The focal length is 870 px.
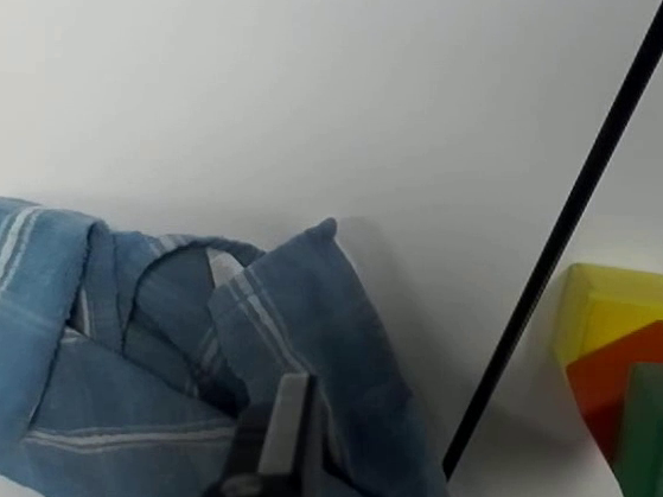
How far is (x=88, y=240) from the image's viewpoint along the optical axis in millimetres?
423

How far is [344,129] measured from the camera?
42.0cm

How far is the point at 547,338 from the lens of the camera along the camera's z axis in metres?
0.432

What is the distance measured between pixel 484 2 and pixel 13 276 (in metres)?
0.254

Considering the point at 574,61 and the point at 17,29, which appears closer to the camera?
the point at 574,61

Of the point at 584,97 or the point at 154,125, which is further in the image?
the point at 154,125

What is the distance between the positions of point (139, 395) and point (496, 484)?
195mm

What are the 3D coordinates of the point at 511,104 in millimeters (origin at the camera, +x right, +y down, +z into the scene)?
(84, -67, 406)

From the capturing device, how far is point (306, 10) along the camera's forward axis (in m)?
0.409

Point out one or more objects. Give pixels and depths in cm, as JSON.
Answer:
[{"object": "table", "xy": [102, 42], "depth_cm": 42.7}]

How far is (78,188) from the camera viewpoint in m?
0.449

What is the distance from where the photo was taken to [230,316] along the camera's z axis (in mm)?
403

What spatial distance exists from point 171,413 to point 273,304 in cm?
7.6

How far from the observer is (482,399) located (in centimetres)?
44.7

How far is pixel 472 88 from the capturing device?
0.407 meters

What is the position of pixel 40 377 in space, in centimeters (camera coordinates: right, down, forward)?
(-13.9, 6.2, 42.3)

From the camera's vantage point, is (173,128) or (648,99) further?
(173,128)

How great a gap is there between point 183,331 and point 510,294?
16.3 centimetres
